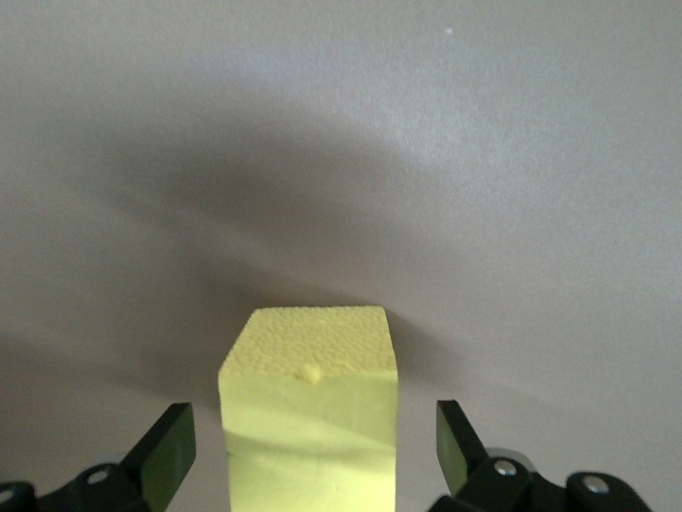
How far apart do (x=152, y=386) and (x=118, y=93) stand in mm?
131

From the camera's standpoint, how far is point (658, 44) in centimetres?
15.7

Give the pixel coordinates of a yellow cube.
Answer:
(310, 411)

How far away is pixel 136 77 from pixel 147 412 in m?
0.152

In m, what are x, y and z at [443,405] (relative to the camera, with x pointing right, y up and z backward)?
(0.033, -0.049, -0.137)

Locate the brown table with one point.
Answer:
[512,160]

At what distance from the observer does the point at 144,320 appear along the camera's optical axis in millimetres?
187

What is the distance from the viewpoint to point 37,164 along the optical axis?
0.169 meters

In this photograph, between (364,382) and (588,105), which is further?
(588,105)

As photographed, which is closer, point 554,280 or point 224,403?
point 224,403

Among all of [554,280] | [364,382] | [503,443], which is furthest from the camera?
[503,443]

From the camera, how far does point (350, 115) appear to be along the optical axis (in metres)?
0.164

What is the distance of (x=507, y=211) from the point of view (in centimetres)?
17.4

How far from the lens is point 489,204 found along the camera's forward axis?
0.173 meters

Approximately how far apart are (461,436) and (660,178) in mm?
139

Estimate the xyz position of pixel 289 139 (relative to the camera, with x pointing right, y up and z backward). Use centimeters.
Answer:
(-2.2, 4.8, -16.6)

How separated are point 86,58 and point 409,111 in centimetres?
12.7

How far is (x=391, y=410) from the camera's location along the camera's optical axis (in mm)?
127

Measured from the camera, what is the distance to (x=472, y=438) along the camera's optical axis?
116 millimetres
